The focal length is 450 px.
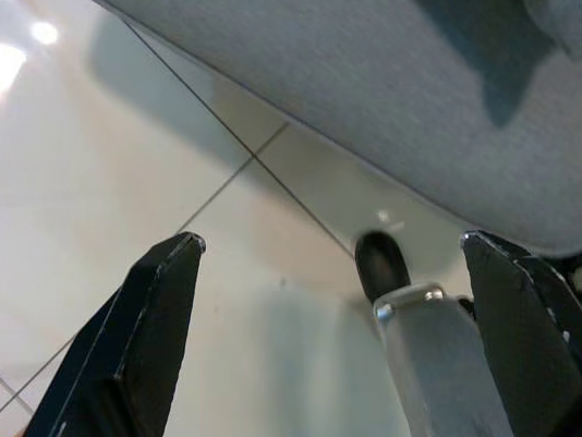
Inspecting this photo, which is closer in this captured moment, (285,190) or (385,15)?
(385,15)

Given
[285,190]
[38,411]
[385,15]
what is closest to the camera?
[38,411]

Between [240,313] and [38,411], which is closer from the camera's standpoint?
[38,411]

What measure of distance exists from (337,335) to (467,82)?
18.80 inches

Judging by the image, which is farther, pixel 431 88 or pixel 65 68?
pixel 65 68

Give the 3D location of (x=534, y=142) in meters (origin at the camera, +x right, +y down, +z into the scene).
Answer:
(0.153, -0.048, 0.274)

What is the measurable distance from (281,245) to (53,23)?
1.620ft

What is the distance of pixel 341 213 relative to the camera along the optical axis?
66.0 centimetres

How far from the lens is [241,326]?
2.220 ft

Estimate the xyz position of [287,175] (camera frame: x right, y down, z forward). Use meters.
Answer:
(-0.005, -0.063, 0.661)

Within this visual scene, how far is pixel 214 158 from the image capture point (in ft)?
2.205

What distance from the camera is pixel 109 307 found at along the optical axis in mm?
82

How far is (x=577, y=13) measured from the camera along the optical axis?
22.3 centimetres

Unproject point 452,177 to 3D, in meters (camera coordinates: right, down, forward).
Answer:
(0.108, -0.028, 0.295)

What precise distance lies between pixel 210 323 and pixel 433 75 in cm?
52.3

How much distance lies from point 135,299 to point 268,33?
25.1 centimetres

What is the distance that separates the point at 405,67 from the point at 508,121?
72 millimetres

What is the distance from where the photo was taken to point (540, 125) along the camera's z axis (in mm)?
270

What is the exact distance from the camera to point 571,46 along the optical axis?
233 millimetres

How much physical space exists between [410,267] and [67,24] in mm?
639

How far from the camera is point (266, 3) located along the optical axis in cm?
28.4

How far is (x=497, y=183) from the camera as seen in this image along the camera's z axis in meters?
0.289

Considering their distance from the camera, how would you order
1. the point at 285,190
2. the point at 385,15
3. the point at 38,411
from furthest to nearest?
the point at 285,190 > the point at 385,15 > the point at 38,411
